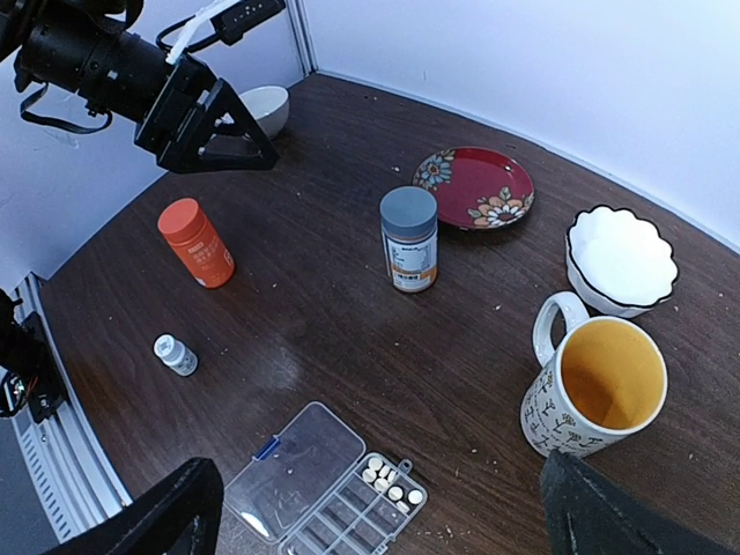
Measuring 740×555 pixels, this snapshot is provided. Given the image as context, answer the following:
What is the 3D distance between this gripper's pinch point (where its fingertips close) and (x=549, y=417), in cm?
20.7

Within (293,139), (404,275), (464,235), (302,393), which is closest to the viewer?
(302,393)

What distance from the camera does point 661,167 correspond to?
17.43 inches

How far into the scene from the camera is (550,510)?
3.17 inches

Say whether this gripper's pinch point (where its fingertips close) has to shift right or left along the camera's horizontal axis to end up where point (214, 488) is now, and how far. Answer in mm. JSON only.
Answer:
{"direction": "left", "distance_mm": 43}

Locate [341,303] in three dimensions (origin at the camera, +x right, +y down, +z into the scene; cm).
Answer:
(-3.7, 3.1, 42.4)

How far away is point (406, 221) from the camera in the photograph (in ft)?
1.107

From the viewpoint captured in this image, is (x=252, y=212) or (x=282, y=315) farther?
(x=252, y=212)

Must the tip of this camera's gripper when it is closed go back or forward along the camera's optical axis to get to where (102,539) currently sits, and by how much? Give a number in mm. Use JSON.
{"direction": "back", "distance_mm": 43}

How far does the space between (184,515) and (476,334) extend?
347 mm

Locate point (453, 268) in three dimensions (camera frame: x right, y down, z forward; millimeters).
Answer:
(87, -6, 434)

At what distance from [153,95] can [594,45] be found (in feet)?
1.668

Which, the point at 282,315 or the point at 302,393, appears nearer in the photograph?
the point at 302,393

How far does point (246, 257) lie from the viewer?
0.478m

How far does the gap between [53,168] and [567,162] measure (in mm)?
827

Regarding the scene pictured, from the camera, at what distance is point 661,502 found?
0.254 metres

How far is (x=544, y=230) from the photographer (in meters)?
0.452

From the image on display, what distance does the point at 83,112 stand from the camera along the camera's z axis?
0.488m

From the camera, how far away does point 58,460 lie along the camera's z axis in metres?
0.329

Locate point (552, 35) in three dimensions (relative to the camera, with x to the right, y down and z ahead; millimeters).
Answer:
(242, -328, 431)

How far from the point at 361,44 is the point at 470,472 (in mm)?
721

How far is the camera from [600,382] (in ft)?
0.949

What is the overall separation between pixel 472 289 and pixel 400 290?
0.255 feet

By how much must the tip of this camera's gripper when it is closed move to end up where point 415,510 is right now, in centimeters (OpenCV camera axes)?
(3.2, 14.2, 19.4)

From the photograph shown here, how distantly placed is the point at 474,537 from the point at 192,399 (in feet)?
1.015

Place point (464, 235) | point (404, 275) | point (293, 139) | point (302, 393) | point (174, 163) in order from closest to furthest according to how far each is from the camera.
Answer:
point (174, 163) → point (302, 393) → point (404, 275) → point (464, 235) → point (293, 139)

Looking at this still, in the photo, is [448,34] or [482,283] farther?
[448,34]
